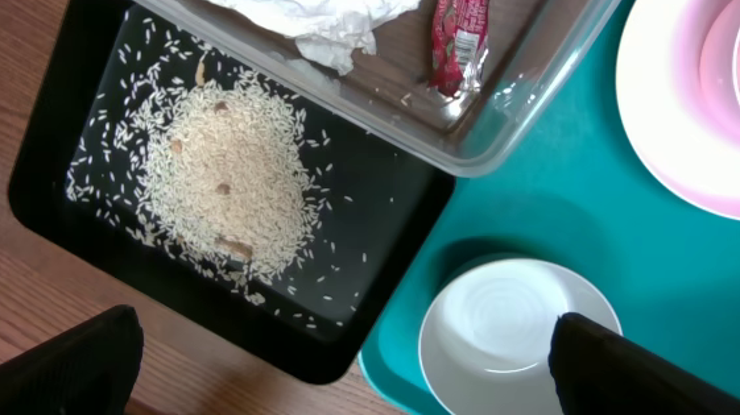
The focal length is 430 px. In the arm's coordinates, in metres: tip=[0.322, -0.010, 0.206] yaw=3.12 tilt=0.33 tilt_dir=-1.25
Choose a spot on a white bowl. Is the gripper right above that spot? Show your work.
White bowl: at (497, 308)
Spot straight below the gripper: (384, 179)
Offset right in the image ~ 0.082 m
Offset up in the image ~ -0.090 m
Image right, in the arm's axes = (cos(yaw), sin(yaw)) = (cos(3.12), sin(3.12)) = (-1.000, 0.022)
Image up, in the arm's axes = (-sin(yaw), cos(yaw)) = (-0.022, -1.000)
Move = offset right * image right + offset up * image up = 0.082 * (-1.000, 0.022) + (-0.090) * (-0.022, -1.000) = (-0.080, 0.092) m
Goal = tip + move = (0.322, -0.010) + (-0.080, 0.092) = (0.242, 0.082) m
Length of the move = sqrt((-0.080)**2 + 0.092**2) = 0.122 m
Lined up (within 0.02 m)? 0.122 >= 0.02, so no
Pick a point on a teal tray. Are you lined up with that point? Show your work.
Teal tray: at (574, 208)
Spot straight below the gripper: (384, 179)
Offset right in the image ~ 0.129 m
Offset up in the image ~ -0.016 m
Image right, in the arm's axes = (cos(yaw), sin(yaw)) = (cos(3.12), sin(3.12)) = (-1.000, 0.022)
Image up, in the arm's axes = (-sin(yaw), cos(yaw)) = (-0.022, -1.000)
Move = offset right * image right + offset up * image up = 0.129 * (-1.000, 0.022) + (-0.016) * (-0.022, -1.000) = (-0.129, 0.019) m
Goal = tip + move = (0.322, -0.010) + (-0.129, 0.019) = (0.193, 0.009) m
Length of the move = sqrt((-0.129)**2 + 0.019**2) = 0.130 m
Lined up (within 0.02 m)? 0.130 >= 0.02, so no
